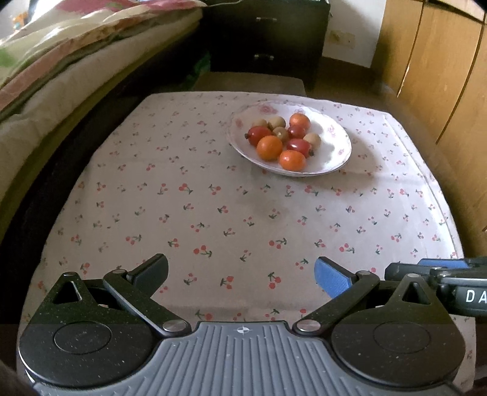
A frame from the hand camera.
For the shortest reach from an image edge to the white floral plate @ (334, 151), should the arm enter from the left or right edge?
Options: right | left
right
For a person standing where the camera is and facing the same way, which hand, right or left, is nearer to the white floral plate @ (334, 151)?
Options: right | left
right
